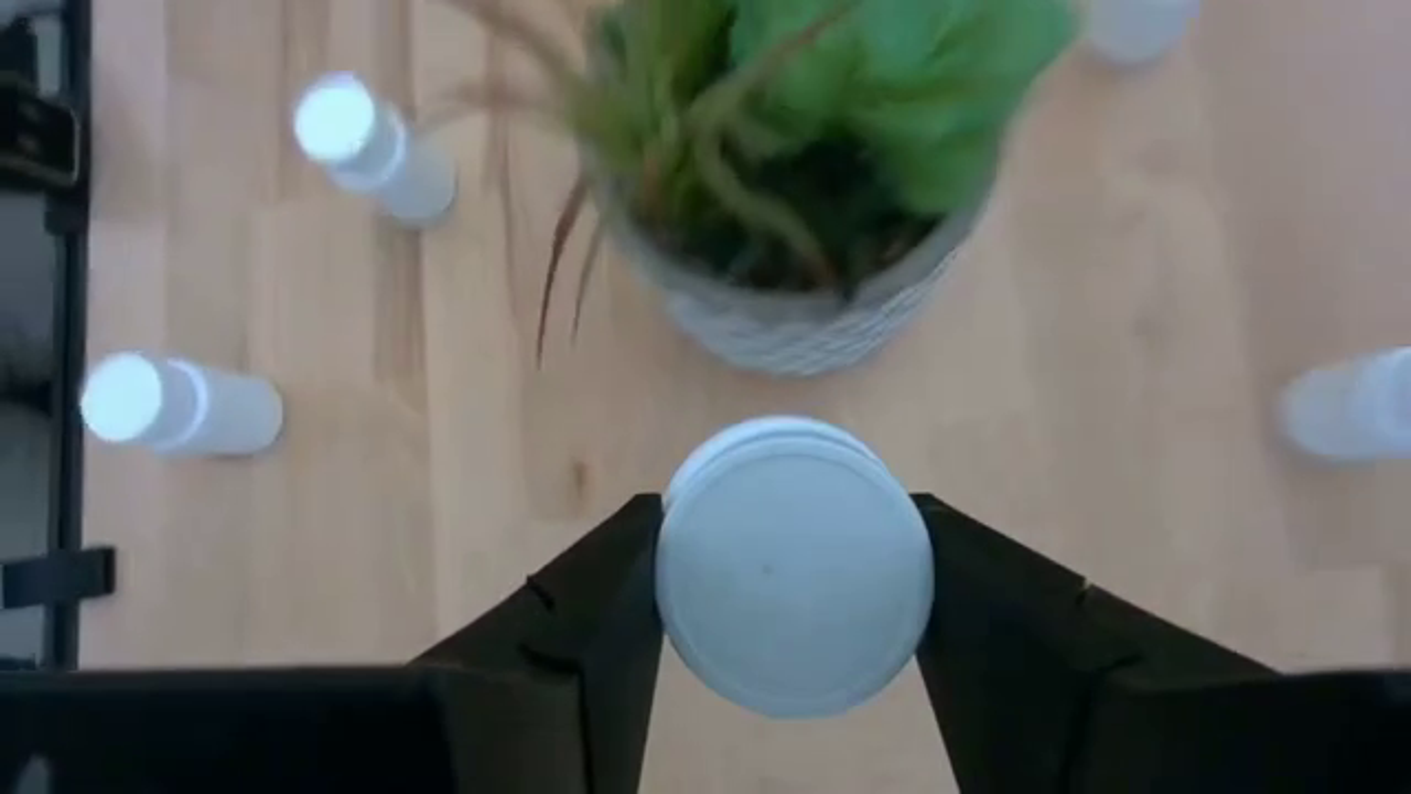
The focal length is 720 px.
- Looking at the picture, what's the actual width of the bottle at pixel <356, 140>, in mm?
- Approximately 40 mm
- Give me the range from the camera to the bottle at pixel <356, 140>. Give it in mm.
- Approximately 292 mm
